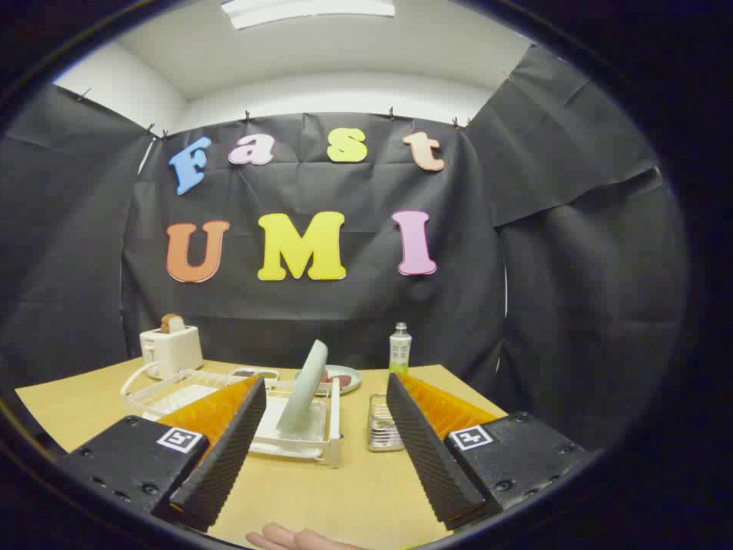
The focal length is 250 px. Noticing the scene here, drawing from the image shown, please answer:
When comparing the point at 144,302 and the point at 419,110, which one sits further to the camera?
the point at 419,110

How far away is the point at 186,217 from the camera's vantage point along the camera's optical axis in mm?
852

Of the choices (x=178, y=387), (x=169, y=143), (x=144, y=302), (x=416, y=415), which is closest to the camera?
(x=416, y=415)

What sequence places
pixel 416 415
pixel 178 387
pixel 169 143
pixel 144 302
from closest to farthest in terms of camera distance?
1. pixel 416 415
2. pixel 178 387
3. pixel 144 302
4. pixel 169 143

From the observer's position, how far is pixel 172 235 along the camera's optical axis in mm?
826

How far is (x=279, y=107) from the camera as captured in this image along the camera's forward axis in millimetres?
1000

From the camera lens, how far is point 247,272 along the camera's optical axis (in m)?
0.88

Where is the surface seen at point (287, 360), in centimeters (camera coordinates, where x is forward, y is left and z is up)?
(86.0, 29.5, -37.8)

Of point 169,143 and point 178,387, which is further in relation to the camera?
point 169,143

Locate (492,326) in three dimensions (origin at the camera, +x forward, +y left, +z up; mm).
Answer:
(974, -571, -253)

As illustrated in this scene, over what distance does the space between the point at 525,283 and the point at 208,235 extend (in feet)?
4.36

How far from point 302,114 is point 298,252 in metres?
0.88

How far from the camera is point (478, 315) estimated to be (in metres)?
0.98

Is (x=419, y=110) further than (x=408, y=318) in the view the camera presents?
Yes

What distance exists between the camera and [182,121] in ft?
2.96

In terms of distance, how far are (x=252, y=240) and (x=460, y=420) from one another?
0.98 m

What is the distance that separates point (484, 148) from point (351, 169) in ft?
2.39

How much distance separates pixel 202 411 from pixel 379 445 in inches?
13.94

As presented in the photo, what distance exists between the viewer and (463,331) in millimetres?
977

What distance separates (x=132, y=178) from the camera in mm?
706

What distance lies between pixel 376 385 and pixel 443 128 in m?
1.46

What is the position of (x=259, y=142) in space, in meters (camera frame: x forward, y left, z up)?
(0.942, 0.480, 0.748)

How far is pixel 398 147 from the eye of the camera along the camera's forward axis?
1.05 metres
